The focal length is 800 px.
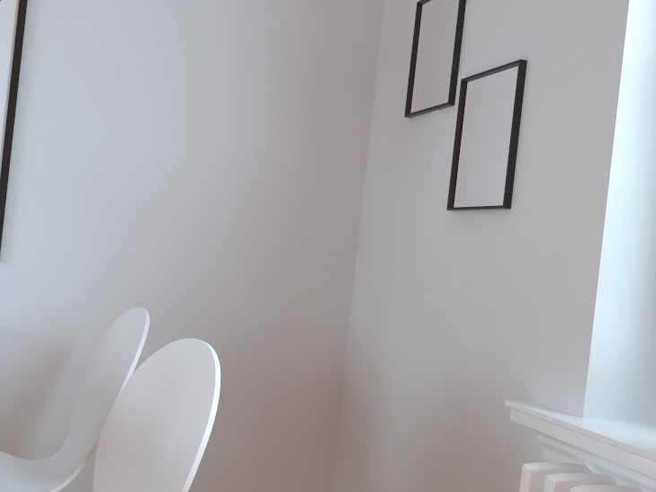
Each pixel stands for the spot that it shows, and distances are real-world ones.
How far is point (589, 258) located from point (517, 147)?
0.35m

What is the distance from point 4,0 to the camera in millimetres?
2098

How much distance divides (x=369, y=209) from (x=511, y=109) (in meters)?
0.74

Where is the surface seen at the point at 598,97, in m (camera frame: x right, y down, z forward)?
(0.50, -0.28, 1.53)

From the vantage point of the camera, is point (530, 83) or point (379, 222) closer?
point (530, 83)

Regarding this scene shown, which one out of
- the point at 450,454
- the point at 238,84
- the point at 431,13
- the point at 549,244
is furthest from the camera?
the point at 238,84

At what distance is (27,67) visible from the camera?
6.99 feet

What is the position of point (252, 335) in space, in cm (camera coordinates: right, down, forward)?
(-23, 27, 238)

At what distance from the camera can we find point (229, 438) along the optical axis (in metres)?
2.36

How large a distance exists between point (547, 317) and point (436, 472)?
54cm

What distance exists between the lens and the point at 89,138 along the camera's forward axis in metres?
2.20

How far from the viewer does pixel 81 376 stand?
6.84ft

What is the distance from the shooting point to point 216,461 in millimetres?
2352

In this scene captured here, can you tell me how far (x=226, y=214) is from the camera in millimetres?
2344

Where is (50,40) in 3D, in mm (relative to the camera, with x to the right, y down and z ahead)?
(-762, -567, 2152)

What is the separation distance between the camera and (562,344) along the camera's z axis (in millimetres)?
1546

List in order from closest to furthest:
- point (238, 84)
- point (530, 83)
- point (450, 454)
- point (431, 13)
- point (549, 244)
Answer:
1. point (549, 244)
2. point (530, 83)
3. point (450, 454)
4. point (431, 13)
5. point (238, 84)

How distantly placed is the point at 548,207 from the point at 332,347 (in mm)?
1024

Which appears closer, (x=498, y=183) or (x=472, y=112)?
(x=498, y=183)

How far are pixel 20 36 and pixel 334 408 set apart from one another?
4.66 feet

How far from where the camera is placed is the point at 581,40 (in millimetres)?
1596

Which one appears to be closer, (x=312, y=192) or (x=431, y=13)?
(x=431, y=13)

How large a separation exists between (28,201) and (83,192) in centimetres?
15
